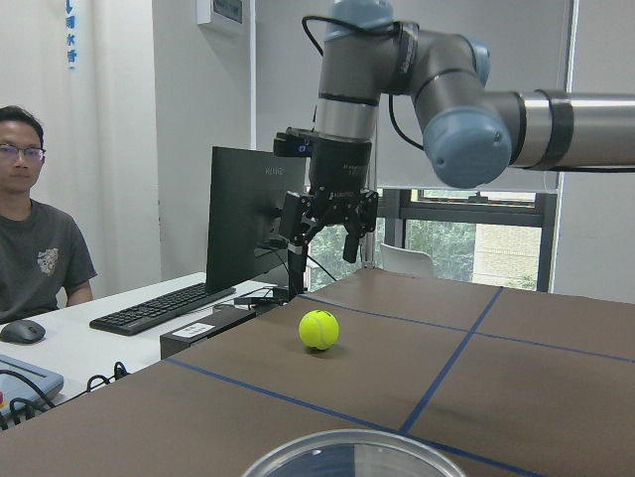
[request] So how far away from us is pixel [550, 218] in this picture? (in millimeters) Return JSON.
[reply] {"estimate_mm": 2349}
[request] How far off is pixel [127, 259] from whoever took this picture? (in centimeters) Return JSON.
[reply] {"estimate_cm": 240}
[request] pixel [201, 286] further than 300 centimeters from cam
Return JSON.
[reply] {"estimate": false}
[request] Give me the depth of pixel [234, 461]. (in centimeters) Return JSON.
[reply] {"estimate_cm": 49}
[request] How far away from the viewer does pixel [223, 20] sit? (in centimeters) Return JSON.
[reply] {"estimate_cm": 254}
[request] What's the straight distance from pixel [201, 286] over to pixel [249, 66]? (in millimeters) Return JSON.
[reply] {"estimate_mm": 1821}
